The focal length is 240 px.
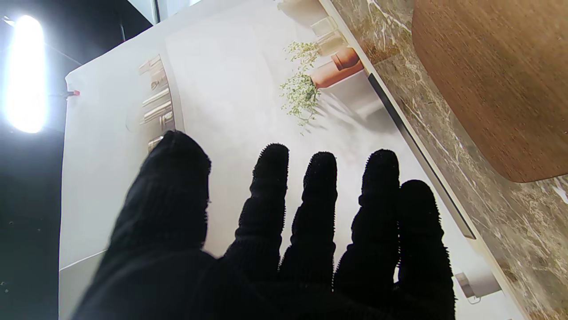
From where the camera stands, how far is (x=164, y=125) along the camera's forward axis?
2.975 feet

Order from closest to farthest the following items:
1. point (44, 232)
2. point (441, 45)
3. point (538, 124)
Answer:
point (538, 124) → point (441, 45) → point (44, 232)

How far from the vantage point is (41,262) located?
1.911 metres

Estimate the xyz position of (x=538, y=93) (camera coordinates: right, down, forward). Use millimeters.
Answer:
(207, -58, 195)

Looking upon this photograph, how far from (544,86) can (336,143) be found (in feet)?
1.624

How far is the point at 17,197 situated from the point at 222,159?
2.144 meters

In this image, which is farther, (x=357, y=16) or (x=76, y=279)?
(x=76, y=279)

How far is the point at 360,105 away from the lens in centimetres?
68.5

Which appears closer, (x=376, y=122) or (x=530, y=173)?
(x=530, y=173)

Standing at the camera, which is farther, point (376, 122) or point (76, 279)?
point (76, 279)

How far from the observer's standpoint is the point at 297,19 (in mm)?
862

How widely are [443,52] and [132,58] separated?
124.9cm

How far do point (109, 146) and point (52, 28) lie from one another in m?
2.681

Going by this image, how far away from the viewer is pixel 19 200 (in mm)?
1826

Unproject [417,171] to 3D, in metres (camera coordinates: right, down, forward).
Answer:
(0.316, 0.018, 0.587)

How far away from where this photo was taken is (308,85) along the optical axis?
763 millimetres

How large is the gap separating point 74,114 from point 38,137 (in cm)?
143.4

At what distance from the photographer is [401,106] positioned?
0.516 meters

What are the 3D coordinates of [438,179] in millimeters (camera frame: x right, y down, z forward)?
(316, 33, 505)

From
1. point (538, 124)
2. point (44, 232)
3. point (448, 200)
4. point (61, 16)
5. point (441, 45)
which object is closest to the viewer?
point (538, 124)

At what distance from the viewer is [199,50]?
971mm

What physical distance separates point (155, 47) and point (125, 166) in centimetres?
54.5

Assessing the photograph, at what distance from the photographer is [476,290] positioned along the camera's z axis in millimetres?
481
